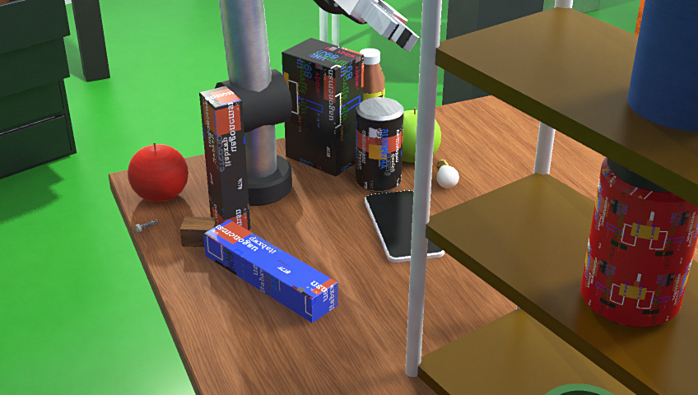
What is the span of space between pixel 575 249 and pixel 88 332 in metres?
1.623

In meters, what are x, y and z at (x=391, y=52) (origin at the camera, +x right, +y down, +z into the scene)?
(0.163, -0.560, 3.624)

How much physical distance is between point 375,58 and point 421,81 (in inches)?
22.60

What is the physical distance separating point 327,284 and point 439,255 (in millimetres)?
178

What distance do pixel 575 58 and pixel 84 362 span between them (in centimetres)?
165.6

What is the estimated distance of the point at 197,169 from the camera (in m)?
1.393

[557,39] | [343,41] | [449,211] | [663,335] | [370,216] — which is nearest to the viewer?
[663,335]

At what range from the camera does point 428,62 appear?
824mm

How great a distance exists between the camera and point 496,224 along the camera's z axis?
919 mm

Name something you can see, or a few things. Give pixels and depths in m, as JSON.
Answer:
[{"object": "bulb", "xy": [446, 174], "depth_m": 1.332}, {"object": "phone", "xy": [396, 225], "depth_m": 1.258}]

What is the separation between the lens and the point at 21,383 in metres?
2.105

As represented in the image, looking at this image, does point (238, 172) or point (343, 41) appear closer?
point (238, 172)

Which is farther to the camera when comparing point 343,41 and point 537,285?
point 343,41

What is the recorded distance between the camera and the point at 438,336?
1.082m

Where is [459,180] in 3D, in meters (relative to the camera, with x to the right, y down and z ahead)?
(0.161, -0.025, 1.369)

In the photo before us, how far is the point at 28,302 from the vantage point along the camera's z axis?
2344 millimetres

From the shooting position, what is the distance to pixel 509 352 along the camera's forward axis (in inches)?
40.81

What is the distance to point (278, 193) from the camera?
4.301 feet
